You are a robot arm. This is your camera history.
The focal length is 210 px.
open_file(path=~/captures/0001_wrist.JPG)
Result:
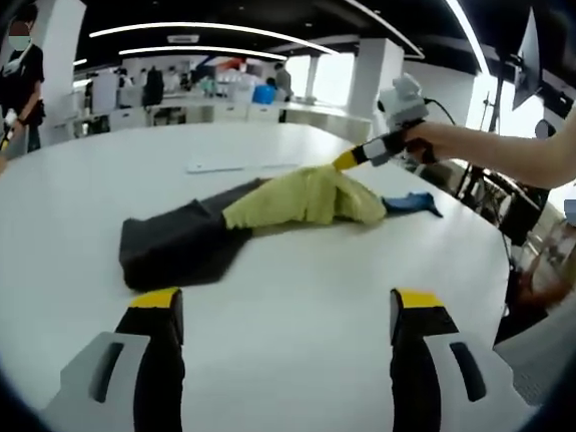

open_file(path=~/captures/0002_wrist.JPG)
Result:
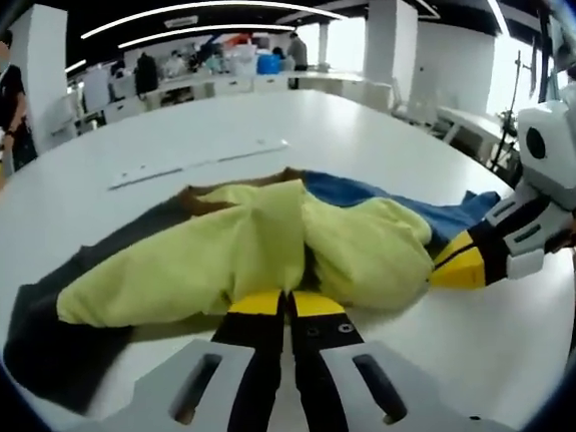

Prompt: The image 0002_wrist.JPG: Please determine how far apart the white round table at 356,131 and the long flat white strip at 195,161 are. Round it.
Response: 32 centimeters

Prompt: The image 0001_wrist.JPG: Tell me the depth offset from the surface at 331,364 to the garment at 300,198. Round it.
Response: 16 centimeters

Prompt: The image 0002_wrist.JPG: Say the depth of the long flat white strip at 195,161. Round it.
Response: 28 centimeters

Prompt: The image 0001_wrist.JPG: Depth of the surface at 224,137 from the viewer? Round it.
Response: 69 centimeters

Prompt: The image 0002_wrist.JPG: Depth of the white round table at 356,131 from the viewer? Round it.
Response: 41 centimeters

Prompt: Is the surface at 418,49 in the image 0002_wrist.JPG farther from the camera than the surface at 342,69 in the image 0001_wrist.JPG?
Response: No

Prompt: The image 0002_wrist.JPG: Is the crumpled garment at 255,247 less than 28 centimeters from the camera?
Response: Yes

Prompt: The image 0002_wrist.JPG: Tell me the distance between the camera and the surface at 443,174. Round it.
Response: 29 centimeters

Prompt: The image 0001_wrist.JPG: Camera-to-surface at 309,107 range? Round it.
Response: 305 centimeters

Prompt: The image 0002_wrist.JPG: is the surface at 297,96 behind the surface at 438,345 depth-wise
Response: Yes

